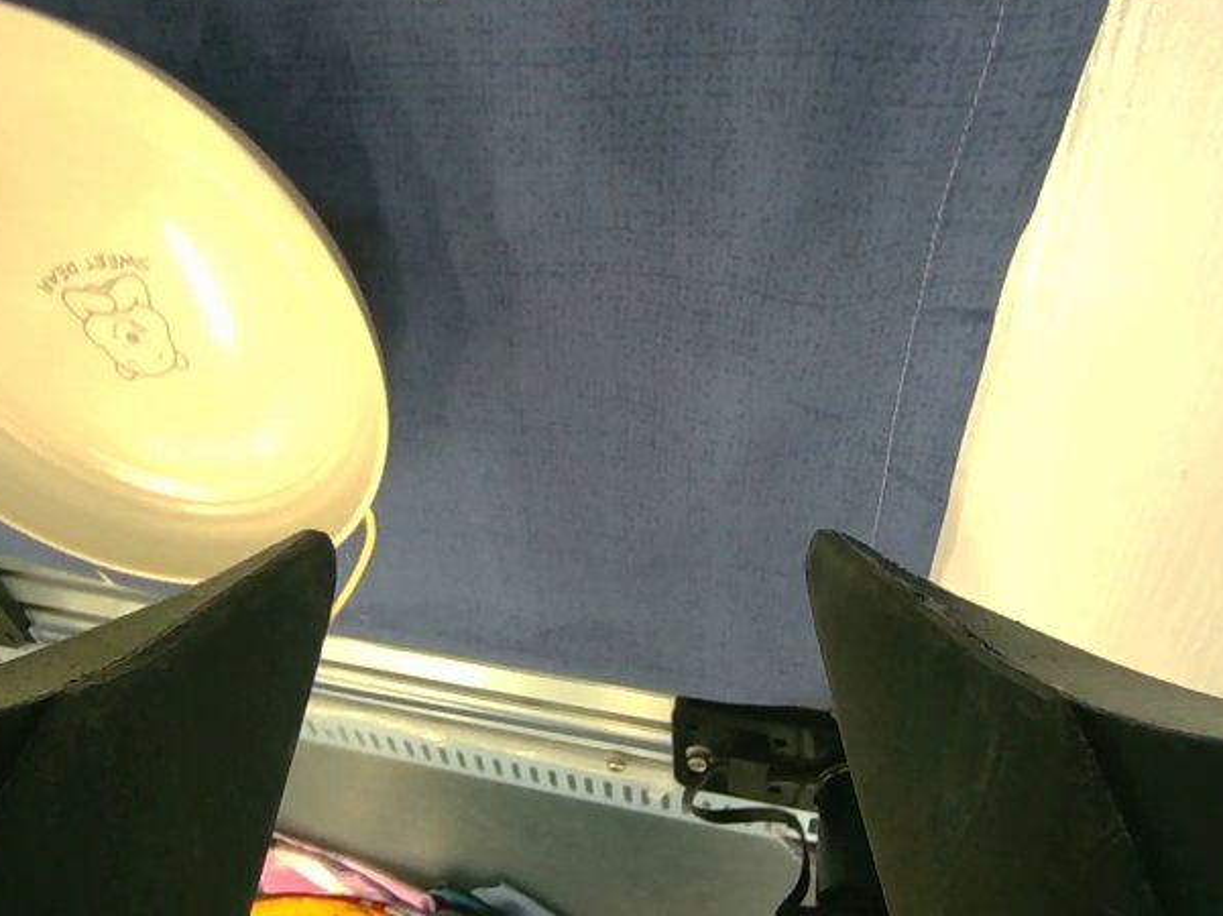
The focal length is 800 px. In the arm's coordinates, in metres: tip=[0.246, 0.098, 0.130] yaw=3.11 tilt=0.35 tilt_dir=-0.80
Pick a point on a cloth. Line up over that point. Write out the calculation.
Cloth: pixel (676, 204)
Going straight down, the gripper lands at: (670, 282)
Gap right in the image ~ 0.000 m
Gap up in the image ~ 0.024 m
Image right, in the arm's axes = (cos(yaw), sin(yaw)) = (cos(3.11), sin(3.11)) = (-1.000, 0.032)
Image up, in the arm's axes = (-sin(yaw), cos(yaw)) = (-0.032, -1.000)
Move = gap right * image right + gap up * image up = 0.000 * (-1.000, 0.032) + 0.024 * (-0.032, -1.000) = (-0.001, -0.024) m
New position = tip + move = (0.246, 0.098) + (-0.001, -0.024) = (0.245, 0.074) m
Length of the move = sqrt((-0.001)**2 + (-0.024)**2) = 0.024 m
Lined up before moving (within 0.02 m)? 0.024 >= 0.02, so no
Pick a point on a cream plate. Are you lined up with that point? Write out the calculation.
Cream plate: pixel (161, 377)
Going straight down, the gripper lands at: (670, 282)
Gap right in the image ~ -0.176 m
Gap up in the image ~ -0.049 m
Image right, in the arm's axes = (cos(yaw), sin(yaw)) = (cos(3.11), sin(3.11)) = (-1.000, 0.032)
Image up, in the arm's axes = (-sin(yaw), cos(yaw)) = (-0.032, -1.000)
Move = gap right * image right + gap up * image up = -0.176 * (-1.000, 0.032) + (-0.049) * (-0.032, -1.000) = (0.178, 0.043) m
New position = tip + move = (0.246, 0.098) + (0.178, 0.043) = (0.424, 0.141) m
Length of the move = sqrt(0.178**2 + 0.043**2) = 0.183 m
Lined up (within 0.02 m)? 0.183 >= 0.02, so no
